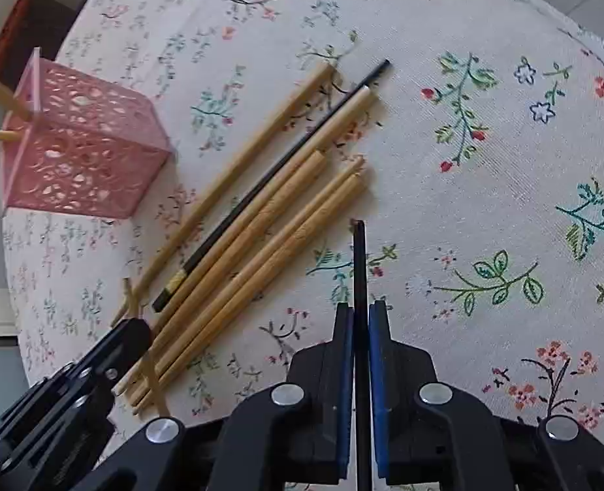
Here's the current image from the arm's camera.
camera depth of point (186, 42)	26 cm.
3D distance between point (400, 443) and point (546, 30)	17 cm.
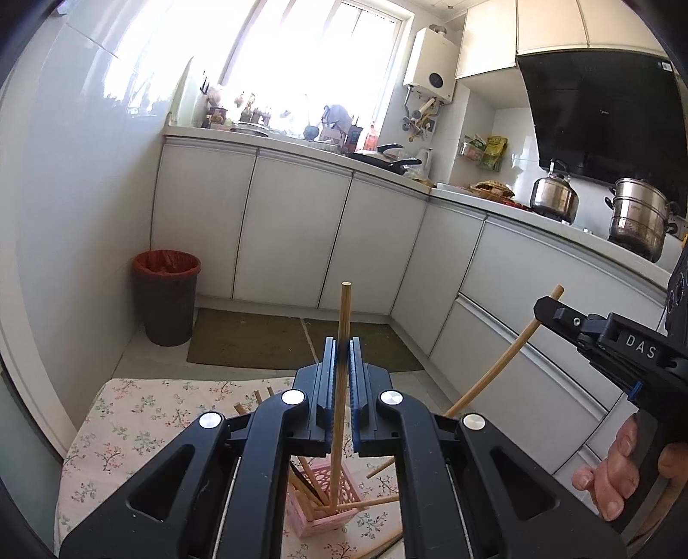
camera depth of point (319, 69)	134 cm.
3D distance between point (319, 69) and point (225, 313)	161 cm.
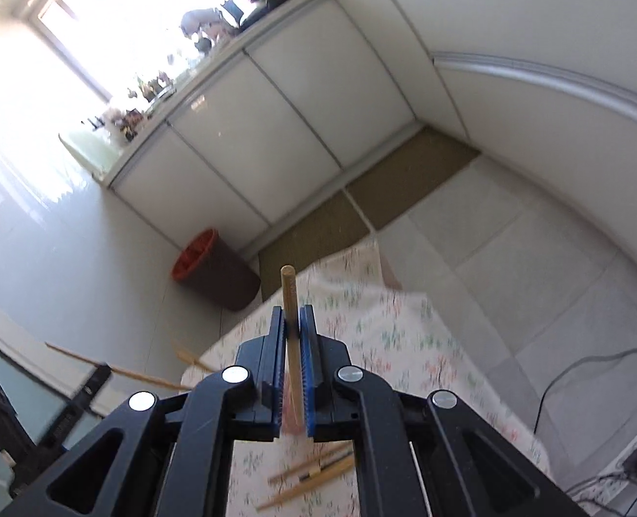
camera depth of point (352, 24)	88 cm.
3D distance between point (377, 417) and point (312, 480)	40 cm.
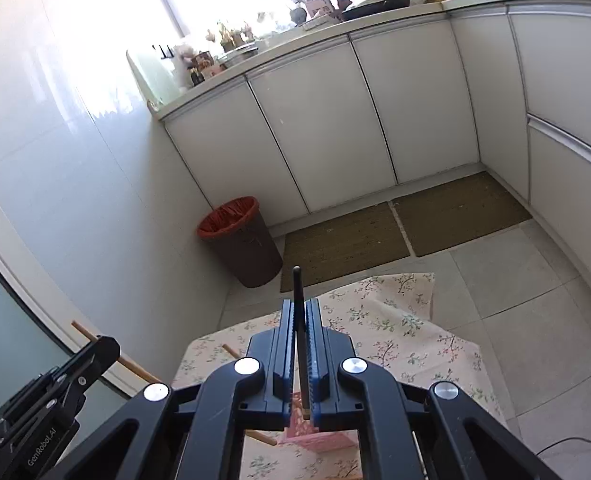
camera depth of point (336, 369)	8 cm.
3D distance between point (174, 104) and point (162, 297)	73 cm.
